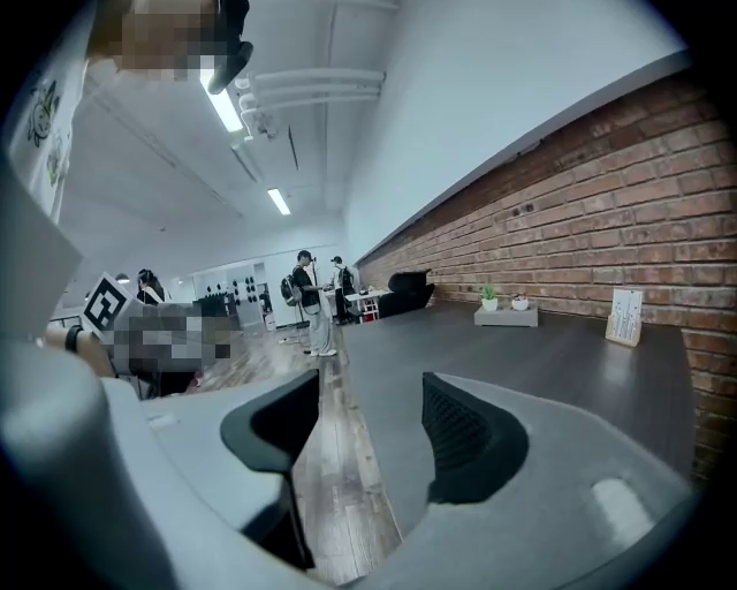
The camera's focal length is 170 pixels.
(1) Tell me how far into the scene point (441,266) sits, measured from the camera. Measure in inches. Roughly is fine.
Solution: Around 49 inches.
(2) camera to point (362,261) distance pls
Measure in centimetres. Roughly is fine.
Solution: 388 centimetres.
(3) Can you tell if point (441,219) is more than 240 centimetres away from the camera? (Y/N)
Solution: N.
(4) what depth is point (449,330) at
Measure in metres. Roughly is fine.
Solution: Close to 0.66 metres.
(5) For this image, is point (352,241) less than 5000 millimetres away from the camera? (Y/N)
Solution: Y.
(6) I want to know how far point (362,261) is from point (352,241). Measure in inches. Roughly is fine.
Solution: 20 inches
